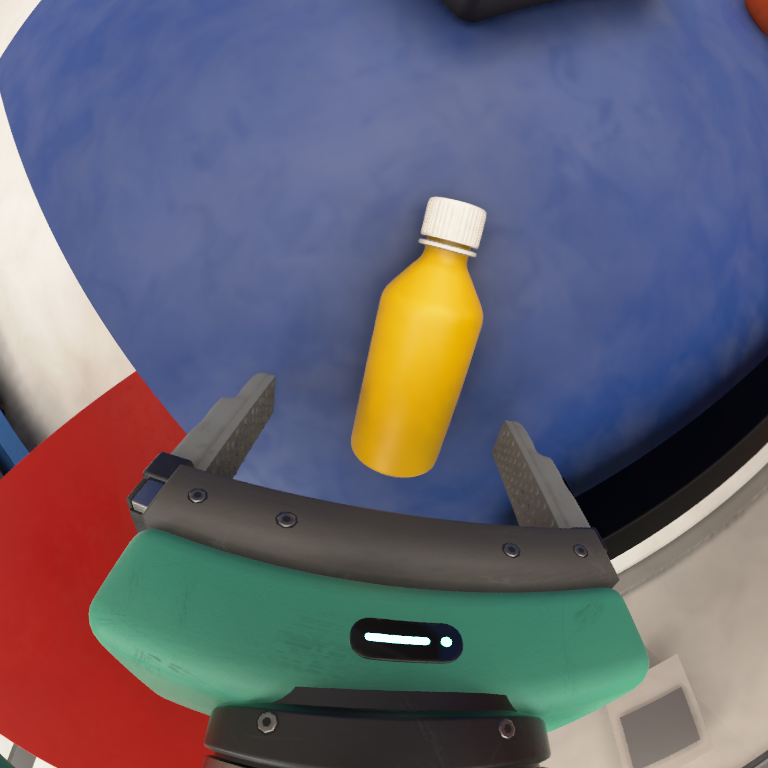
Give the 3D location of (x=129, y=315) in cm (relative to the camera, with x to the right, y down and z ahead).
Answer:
(-15.3, -4.1, 16.8)

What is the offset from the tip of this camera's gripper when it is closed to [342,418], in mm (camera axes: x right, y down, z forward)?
(-25, 4, 28)

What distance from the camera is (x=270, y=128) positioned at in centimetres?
12.8

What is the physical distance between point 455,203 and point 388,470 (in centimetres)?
11.4

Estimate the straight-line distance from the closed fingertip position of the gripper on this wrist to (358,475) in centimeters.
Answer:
6.3

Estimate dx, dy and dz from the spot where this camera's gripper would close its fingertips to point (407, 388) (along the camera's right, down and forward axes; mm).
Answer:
(7, -14, -29)

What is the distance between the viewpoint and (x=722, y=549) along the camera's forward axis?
1.294 m

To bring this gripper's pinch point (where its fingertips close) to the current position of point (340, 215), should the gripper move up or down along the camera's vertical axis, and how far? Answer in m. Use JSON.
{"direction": "up", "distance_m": 0.093}

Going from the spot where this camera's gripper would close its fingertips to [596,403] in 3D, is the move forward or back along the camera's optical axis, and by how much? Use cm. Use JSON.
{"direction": "forward", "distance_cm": 2.0}

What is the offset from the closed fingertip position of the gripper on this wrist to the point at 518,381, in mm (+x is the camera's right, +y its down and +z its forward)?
(71, -17, 16)

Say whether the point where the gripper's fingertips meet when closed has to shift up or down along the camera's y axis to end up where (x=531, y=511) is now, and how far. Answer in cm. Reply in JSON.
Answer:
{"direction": "down", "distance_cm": 3.2}

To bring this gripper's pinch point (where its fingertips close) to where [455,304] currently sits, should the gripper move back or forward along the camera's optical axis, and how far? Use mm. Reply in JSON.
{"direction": "back", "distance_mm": 40}

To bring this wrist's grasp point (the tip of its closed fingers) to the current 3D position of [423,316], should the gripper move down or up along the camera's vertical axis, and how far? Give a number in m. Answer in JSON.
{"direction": "up", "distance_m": 0.040}

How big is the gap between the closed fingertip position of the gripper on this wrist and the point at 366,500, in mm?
82

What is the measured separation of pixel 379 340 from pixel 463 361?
0.035 meters

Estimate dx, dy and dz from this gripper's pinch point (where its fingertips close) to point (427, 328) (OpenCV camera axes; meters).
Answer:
(0.013, -0.036, -0.039)

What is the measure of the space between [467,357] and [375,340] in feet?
0.124

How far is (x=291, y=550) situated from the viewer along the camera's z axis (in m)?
0.060

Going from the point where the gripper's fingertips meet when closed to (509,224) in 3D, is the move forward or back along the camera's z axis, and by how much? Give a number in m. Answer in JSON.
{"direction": "back", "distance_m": 0.018}

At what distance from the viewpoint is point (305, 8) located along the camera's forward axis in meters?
0.097
